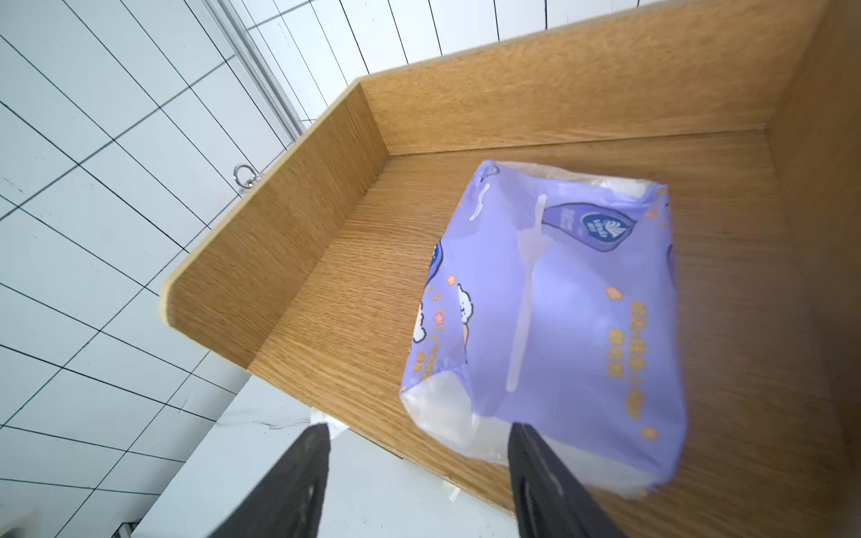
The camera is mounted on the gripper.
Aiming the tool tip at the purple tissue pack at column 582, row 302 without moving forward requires six centimetres to the right and three centimetres up.
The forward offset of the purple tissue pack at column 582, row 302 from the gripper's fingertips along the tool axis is three centimetres.
